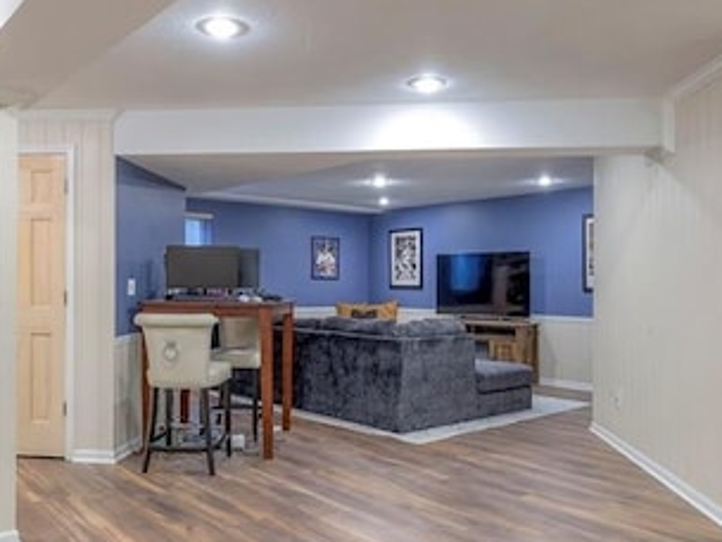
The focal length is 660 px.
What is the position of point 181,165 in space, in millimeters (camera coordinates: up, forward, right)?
(789, 4884, -1367)

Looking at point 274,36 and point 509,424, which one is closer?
point 274,36

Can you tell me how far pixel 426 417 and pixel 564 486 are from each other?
1.51 m

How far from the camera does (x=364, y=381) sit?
17.7ft

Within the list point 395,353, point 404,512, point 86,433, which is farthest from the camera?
point 395,353

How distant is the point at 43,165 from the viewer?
425 cm

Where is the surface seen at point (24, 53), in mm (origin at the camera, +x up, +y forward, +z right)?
(800, 2371, -1249)

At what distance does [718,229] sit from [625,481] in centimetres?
159

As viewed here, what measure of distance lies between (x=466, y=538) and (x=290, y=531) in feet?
2.74

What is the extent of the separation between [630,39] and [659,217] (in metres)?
1.49

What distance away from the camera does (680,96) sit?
12.8 ft

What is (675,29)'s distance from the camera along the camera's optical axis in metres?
2.99

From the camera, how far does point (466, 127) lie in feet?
13.5

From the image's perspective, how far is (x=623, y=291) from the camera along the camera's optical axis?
15.9 ft

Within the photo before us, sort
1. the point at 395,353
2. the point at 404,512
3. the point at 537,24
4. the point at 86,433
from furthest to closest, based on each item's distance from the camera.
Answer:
the point at 395,353, the point at 86,433, the point at 404,512, the point at 537,24

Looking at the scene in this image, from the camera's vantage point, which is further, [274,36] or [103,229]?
[103,229]

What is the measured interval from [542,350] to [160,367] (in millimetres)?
5241

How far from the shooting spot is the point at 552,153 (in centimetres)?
420

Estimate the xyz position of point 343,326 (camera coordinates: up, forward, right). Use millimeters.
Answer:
(-488, 5636, -176)

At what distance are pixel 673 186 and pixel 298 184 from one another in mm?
4645

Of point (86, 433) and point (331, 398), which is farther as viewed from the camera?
point (331, 398)

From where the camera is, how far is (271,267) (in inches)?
355

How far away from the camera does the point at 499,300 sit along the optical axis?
27.3ft
